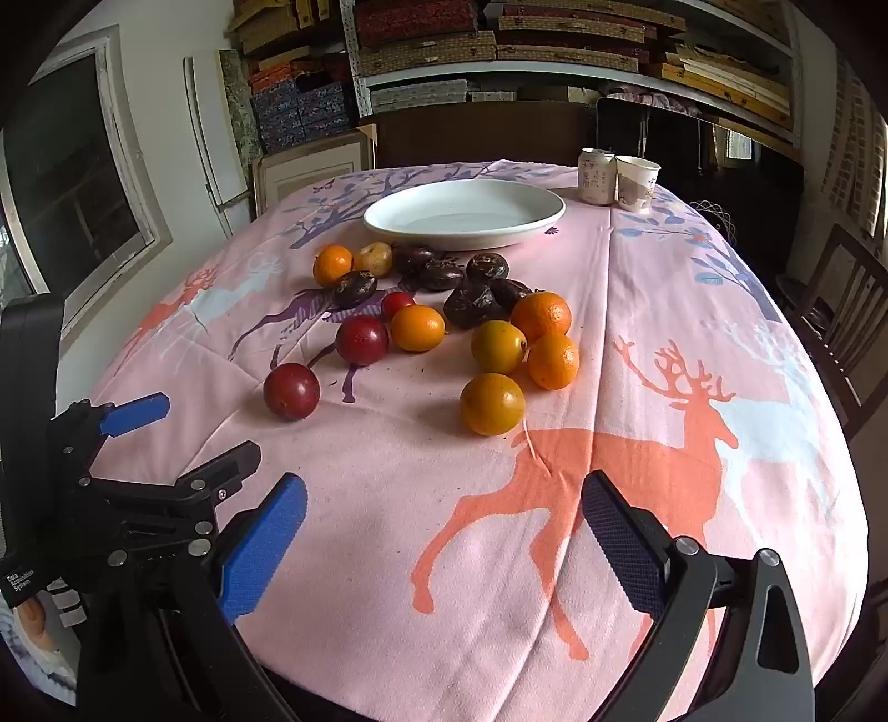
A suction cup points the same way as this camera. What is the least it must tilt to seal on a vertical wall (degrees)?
41°

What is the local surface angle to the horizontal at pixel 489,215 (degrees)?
4°

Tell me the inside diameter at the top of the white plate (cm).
24.2 cm

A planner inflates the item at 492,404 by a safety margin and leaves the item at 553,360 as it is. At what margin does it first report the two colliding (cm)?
2.8 cm

